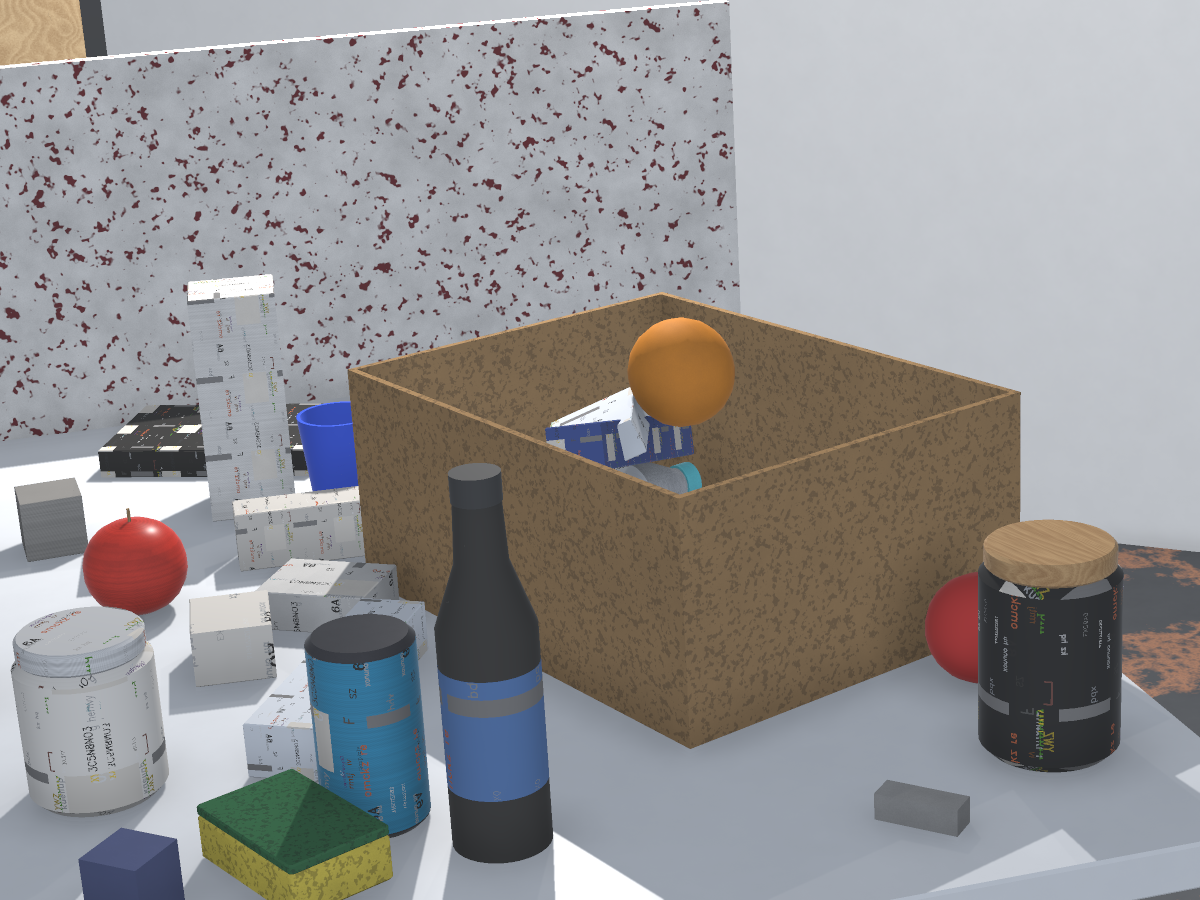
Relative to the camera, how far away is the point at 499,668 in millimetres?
1274

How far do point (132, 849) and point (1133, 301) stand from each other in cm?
302.1

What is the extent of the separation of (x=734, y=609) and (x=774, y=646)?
1.88 inches

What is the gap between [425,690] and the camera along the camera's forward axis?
154.7 centimetres

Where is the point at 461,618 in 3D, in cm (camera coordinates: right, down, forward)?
(-7.8, 9.5, 127.1)

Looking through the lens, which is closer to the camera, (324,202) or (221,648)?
(221,648)

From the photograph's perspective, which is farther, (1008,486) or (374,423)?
(374,423)

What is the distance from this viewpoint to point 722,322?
1794 millimetres

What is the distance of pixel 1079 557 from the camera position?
1347 mm

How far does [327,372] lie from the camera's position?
2199 millimetres

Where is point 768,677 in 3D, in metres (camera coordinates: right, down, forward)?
(0.109, 0.148, 1.467)

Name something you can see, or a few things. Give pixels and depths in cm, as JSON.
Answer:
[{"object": "sponge", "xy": [295, 840], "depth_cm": 128.0}, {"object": "box", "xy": [240, 390], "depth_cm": 186.1}]

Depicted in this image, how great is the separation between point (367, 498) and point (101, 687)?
15.20 inches

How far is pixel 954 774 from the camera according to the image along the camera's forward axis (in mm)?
1386

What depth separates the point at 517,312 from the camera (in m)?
2.230

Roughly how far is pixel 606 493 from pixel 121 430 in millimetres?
760

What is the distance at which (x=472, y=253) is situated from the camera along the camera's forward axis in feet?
7.220

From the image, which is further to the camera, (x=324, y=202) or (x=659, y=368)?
(x=324, y=202)
